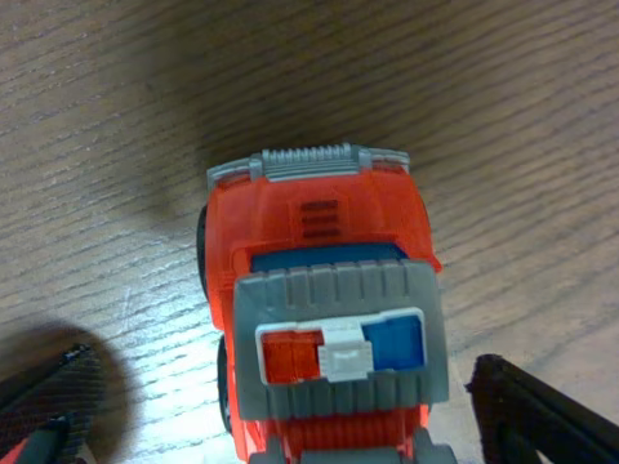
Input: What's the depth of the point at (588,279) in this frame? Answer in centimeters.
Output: 15.4 cm
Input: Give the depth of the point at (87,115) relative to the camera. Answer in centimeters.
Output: 12.7 cm
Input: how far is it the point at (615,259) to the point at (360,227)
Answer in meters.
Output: 0.115 m
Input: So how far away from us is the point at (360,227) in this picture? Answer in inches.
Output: 3.6 in
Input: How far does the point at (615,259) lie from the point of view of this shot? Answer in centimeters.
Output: 15.3 cm
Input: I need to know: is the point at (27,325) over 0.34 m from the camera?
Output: no
